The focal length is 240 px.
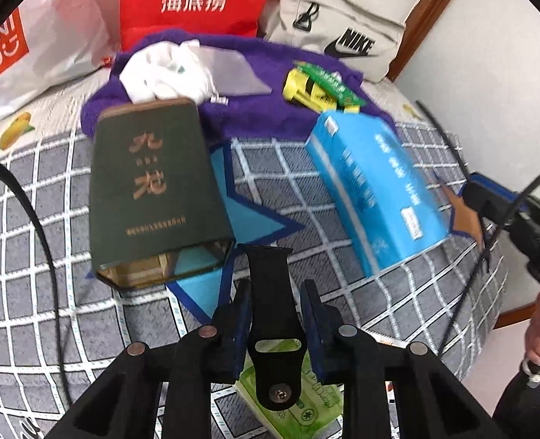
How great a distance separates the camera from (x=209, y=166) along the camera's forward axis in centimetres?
13.5

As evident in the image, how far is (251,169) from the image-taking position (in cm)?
21.4

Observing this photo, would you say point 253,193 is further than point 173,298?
Yes

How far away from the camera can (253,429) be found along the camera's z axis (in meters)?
0.116

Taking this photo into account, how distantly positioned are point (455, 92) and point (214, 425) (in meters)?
0.834

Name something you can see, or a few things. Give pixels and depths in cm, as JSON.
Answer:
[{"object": "green wipes pack", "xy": [302, 406], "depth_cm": 11.4}, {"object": "checked bedspread", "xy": [356, 267], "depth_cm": 19.8}]

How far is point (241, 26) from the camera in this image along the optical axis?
288mm

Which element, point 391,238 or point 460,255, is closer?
point 391,238

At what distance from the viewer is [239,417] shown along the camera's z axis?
0.392 feet

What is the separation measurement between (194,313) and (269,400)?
8.4 cm

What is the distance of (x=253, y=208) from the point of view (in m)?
0.198

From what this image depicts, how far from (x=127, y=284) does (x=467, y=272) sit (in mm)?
379

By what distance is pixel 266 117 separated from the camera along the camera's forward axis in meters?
0.215

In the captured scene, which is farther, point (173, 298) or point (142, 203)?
point (173, 298)

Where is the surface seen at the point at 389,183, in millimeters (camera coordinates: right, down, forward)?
(100, -31, 180)

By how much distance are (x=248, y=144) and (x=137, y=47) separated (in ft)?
0.745

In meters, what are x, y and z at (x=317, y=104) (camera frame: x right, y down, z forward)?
(0.058, -0.142, 0.264)

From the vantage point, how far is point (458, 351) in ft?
0.578
